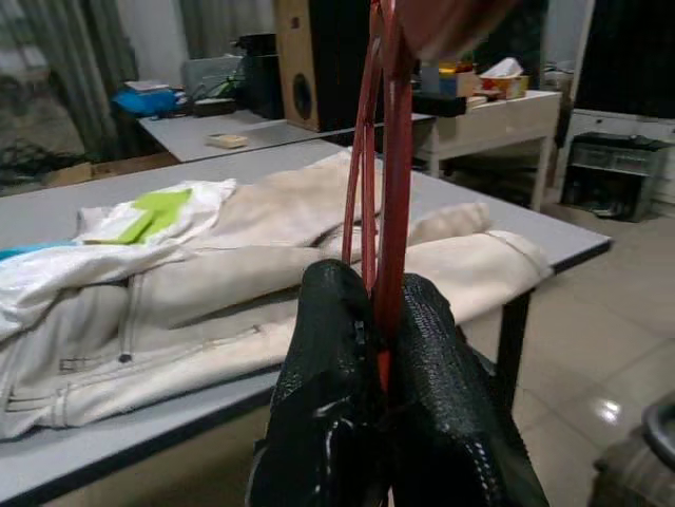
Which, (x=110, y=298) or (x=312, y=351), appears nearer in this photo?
(x=312, y=351)

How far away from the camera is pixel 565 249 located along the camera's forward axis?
45.7cm

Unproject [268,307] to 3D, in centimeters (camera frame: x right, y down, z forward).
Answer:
(-5.5, 4.6, 35.4)

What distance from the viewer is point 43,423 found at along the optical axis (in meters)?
0.268

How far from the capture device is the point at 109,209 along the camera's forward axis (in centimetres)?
56.9

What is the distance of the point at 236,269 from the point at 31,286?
13.8cm

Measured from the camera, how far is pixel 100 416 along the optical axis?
27.8 cm

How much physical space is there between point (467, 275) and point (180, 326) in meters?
0.248

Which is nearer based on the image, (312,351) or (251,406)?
(312,351)

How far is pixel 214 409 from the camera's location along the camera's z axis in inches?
11.18

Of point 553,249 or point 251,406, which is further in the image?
point 553,249

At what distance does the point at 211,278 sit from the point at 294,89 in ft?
2.943

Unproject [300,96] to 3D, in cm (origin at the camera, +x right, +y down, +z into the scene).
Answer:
(-8.9, -40.0, 110.1)

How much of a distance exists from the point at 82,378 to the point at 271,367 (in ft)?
0.417

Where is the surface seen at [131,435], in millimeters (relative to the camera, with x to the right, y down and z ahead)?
(-127, 115, 269)

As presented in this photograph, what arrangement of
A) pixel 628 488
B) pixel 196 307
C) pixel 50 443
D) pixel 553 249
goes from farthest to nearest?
pixel 628 488 → pixel 553 249 → pixel 196 307 → pixel 50 443

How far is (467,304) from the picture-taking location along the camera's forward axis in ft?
1.200

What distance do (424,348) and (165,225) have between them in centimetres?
46.9

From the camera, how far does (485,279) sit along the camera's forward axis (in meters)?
0.389

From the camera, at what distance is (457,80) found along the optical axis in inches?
47.67

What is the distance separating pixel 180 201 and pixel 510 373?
0.494 meters

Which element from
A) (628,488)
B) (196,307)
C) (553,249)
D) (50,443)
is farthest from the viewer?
(628,488)

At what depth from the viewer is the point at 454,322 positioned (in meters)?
0.073
